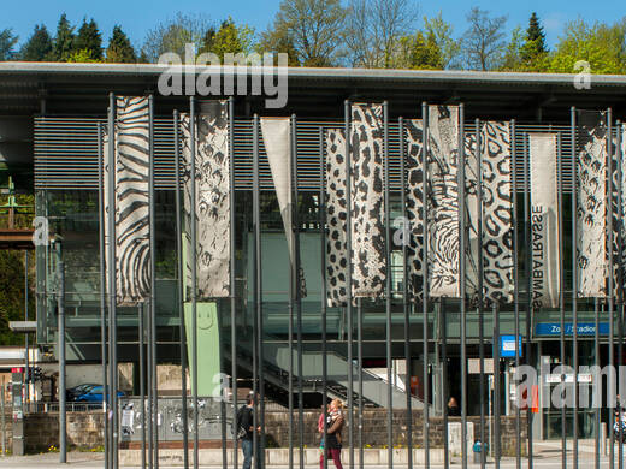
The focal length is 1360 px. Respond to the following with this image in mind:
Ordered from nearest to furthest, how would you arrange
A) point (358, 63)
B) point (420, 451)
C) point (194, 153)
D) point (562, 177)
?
point (194, 153) < point (420, 451) < point (562, 177) < point (358, 63)

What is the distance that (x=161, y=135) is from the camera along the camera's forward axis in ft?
122

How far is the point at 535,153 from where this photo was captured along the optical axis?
62.3 feet

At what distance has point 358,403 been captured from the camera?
24.6m

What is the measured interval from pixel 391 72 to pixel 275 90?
171 inches

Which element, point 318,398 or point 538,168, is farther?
point 318,398

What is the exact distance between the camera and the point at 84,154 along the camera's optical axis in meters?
36.5

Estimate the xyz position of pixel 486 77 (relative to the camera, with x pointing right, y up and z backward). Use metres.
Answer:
(5.29, 4.80, -41.54)

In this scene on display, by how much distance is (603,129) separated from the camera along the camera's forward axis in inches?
743

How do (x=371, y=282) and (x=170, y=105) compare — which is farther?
(x=170, y=105)

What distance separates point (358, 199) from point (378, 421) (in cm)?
1653

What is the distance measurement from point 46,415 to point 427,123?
62.8 feet

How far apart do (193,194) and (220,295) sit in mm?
1410

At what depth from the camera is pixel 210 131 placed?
1740 centimetres

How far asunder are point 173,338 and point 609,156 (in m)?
22.3

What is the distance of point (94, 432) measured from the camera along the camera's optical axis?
111 ft

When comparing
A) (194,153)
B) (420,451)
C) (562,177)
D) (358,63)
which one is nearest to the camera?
(194,153)

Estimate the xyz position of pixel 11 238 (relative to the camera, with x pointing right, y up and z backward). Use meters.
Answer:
(-8.95, -0.14, -39.93)

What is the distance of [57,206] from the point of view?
125 feet

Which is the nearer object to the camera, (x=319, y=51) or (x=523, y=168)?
(x=523, y=168)

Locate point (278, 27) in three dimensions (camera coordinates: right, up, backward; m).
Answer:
(-1.98, 12.05, -78.23)

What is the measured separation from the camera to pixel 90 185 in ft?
119

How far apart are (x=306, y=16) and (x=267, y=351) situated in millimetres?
42070
